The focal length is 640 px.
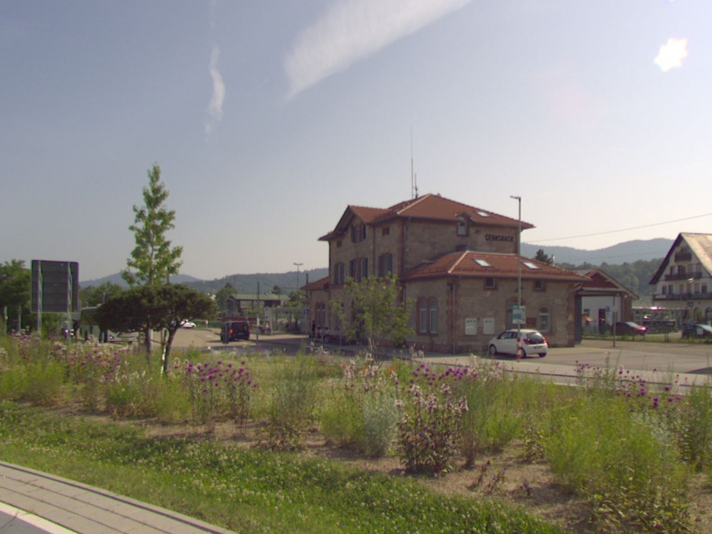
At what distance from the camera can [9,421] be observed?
9.46 meters

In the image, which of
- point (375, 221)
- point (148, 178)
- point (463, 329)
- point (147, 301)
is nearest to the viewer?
point (147, 301)

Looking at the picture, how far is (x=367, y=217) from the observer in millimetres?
47017

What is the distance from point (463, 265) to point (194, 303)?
81.2 feet

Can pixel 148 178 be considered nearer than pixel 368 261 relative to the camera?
Yes

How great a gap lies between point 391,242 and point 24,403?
113 feet

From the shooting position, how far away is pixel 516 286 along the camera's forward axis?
38678 millimetres

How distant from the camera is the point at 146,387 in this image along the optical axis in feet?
30.4

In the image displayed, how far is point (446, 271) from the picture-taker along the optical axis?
121 feet

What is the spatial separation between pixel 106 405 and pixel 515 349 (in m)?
27.3

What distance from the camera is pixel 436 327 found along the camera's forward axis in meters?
38.3

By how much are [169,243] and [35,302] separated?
27943mm

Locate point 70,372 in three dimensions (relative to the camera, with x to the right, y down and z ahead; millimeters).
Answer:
(-4900, 1762, 10986)

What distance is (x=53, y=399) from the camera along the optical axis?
10.1 m

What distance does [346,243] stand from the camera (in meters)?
51.3

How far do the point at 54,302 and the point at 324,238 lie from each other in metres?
21.6

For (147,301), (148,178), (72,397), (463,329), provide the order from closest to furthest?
(72,397), (147,301), (148,178), (463,329)

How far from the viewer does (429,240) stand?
43459 mm

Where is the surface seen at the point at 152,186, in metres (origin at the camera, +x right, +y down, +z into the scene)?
(-7.16, -2.75, 22.88)

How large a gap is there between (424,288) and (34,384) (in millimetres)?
30644

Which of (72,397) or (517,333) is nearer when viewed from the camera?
(72,397)

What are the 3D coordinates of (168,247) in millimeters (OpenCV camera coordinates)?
(-6519, -664, 22511)

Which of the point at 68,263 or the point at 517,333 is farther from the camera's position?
the point at 68,263
